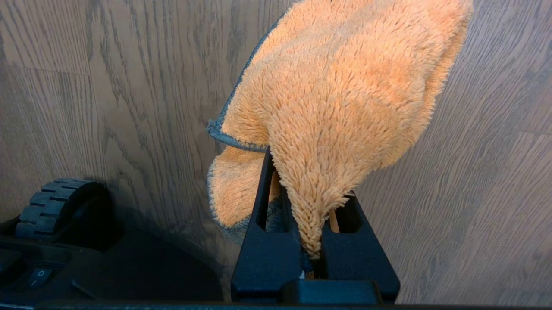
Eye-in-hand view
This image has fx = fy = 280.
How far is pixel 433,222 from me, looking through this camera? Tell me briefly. The distance from the camera to pixel 433,222 is 18.5 inches.
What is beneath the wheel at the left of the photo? A brownish-grey surface with a wood-grain pattern is beneath the wheel.
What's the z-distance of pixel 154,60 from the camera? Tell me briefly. Measured from the camera, pixel 154,60 is 15.4 inches away.
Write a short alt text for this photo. A fluffy orange cloth with dark edging and black gripper jaws are seen above a wood-grain floor.
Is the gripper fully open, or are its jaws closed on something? Its jaws are closed on something, pinching it between them.
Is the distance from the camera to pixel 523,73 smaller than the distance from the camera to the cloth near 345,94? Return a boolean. false
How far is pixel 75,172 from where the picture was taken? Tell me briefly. In this image, the depth of pixel 75,172 is roughly 18.9 inches.
